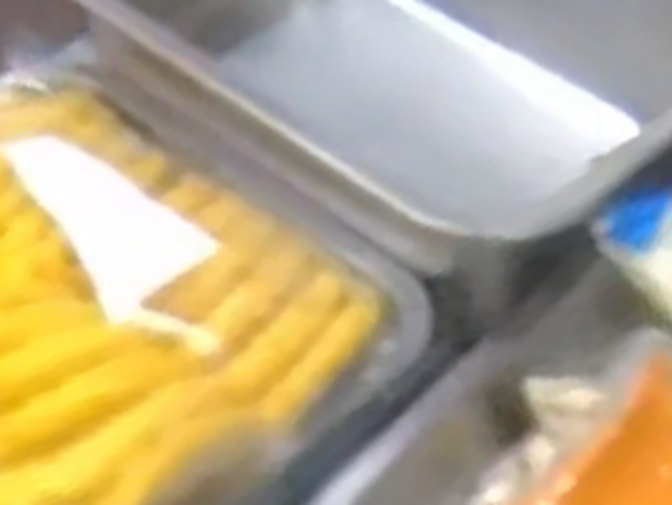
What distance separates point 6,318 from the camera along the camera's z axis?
2.305ft

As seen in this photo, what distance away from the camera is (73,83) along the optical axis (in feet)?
2.815

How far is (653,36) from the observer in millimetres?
921

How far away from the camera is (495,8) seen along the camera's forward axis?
947 millimetres

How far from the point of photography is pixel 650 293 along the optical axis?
0.734 metres

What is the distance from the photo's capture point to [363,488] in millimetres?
695

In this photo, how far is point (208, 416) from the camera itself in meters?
0.681

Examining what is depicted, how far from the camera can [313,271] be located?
76.4 cm
